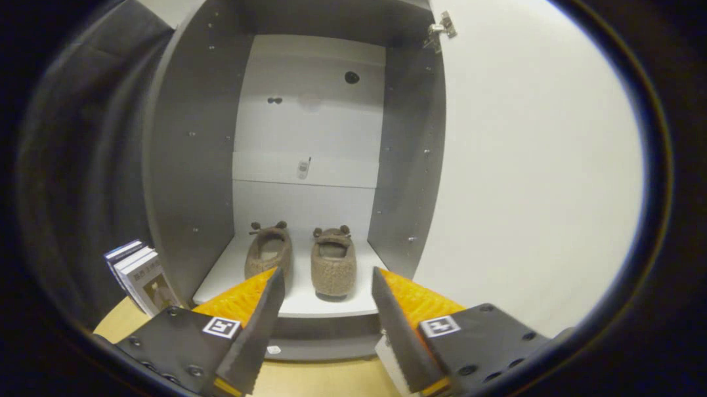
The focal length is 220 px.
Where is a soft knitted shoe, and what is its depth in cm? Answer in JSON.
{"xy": [333, 250], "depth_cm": 38.1}
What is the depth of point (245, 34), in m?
0.339
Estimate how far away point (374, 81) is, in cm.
48.6
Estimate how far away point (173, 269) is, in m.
0.197
